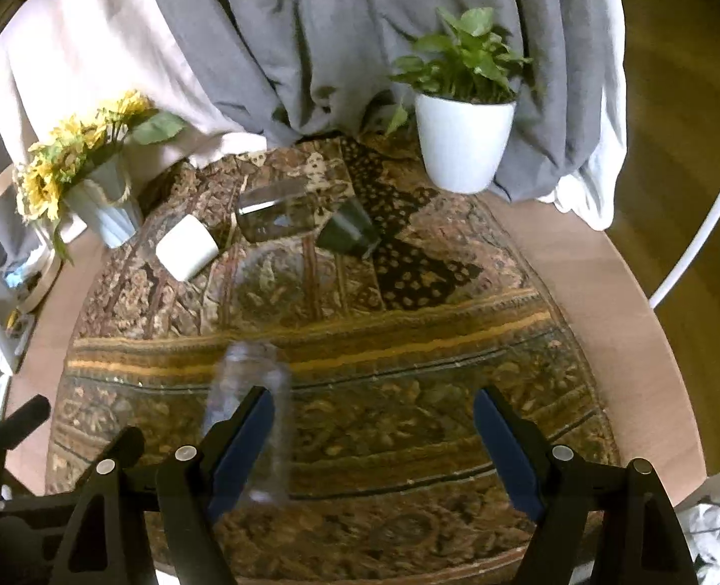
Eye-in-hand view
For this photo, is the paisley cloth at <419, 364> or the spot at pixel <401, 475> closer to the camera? the spot at pixel <401, 475>
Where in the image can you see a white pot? <462, 133>
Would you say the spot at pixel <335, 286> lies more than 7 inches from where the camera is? yes
